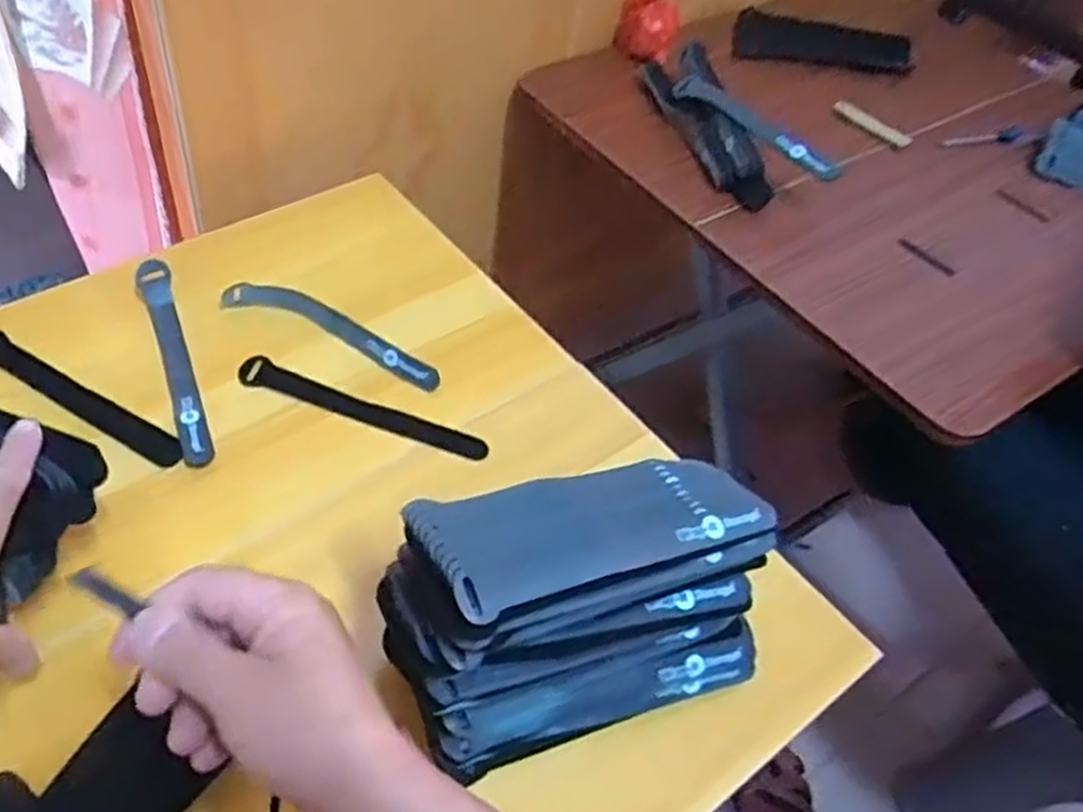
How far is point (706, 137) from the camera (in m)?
0.799
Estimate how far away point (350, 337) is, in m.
0.662
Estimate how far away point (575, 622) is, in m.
0.418
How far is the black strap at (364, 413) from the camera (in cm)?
63.3
